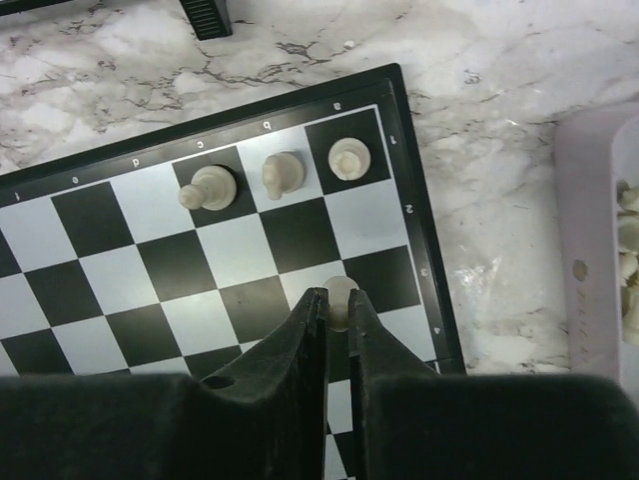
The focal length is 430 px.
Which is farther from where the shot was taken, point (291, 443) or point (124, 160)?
point (124, 160)

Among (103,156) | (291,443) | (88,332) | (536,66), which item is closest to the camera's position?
(291,443)

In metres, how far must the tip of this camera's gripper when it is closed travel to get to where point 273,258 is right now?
0.068

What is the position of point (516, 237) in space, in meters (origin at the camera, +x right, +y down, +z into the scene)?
(0.099, -0.001, 0.209)

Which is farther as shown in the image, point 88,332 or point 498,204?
point 88,332

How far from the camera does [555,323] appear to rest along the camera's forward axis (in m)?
0.220

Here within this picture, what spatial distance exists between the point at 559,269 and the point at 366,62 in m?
0.140

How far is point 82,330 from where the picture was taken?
235 millimetres

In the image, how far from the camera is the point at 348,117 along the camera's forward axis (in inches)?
7.35

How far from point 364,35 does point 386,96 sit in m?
0.033

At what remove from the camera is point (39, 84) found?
0.217m

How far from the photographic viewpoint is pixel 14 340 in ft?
0.793

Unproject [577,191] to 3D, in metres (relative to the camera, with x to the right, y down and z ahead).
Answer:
(0.111, -0.021, 0.177)

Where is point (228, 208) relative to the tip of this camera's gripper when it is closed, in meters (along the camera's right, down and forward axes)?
(-0.049, -0.034, 0.056)

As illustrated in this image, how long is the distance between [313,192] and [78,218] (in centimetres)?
11.4

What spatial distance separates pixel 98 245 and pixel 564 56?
0.234 m

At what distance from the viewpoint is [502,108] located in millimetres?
193

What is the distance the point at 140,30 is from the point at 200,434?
0.211 m

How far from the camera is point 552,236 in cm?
20.7

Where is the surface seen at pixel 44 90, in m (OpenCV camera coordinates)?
(-0.131, -0.072, 0.218)

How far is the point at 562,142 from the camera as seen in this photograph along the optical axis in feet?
0.607

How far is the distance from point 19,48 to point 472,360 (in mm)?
273

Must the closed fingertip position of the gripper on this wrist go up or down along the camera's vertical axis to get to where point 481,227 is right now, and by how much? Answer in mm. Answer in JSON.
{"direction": "up", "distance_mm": 26}

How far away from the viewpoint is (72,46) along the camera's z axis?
8.26 inches

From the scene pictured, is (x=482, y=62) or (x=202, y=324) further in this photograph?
(x=202, y=324)

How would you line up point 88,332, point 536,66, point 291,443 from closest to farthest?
point 291,443 → point 536,66 → point 88,332

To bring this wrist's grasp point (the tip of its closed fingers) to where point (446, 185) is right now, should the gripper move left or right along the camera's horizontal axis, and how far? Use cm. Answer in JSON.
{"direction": "right", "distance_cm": 5.5}
